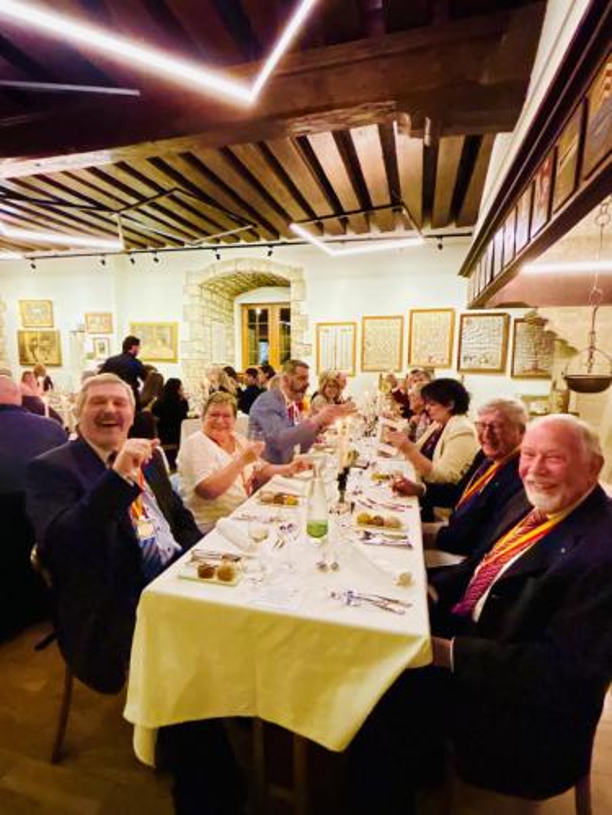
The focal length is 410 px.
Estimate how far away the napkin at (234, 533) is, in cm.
178.7
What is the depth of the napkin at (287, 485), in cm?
258.4
